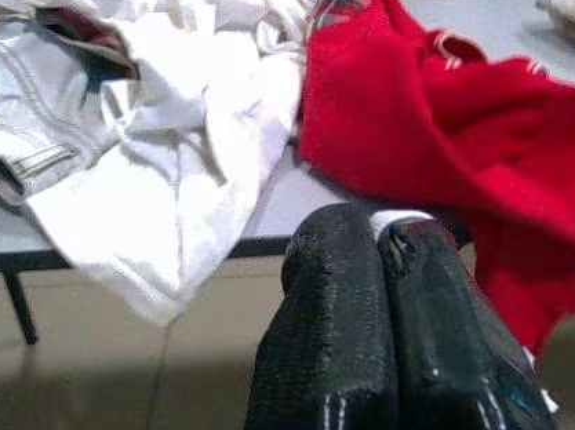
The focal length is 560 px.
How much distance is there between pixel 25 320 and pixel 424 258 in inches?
49.32

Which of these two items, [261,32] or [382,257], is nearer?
[382,257]

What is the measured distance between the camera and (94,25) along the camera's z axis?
415 mm

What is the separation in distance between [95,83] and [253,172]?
0.151 metres

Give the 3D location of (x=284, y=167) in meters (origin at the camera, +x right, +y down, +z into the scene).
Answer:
(-0.002, -0.034, 0.398)

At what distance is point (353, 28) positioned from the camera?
1.392ft

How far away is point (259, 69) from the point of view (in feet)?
1.415

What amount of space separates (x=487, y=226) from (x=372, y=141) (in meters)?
0.082

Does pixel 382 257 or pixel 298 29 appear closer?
pixel 382 257

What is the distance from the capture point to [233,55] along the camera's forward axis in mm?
430

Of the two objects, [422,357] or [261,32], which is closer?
[422,357]

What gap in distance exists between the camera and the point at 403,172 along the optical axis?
1.024ft

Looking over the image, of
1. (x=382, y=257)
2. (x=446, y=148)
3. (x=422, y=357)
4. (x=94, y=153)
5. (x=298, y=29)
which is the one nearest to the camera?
(x=422, y=357)

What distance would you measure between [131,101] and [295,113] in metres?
0.119

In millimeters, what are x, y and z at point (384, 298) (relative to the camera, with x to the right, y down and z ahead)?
(12, 10, 70)

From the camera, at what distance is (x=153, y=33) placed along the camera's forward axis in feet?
1.311

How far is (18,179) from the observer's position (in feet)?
1.134

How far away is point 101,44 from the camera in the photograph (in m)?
0.409

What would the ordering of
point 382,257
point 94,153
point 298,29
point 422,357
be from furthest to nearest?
point 298,29 → point 94,153 → point 382,257 → point 422,357

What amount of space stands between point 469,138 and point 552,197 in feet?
0.197

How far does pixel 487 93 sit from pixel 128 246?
0.227 metres

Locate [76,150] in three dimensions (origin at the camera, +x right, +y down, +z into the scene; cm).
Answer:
(-13.8, -4.2, 37.6)

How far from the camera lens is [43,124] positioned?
1.271 feet
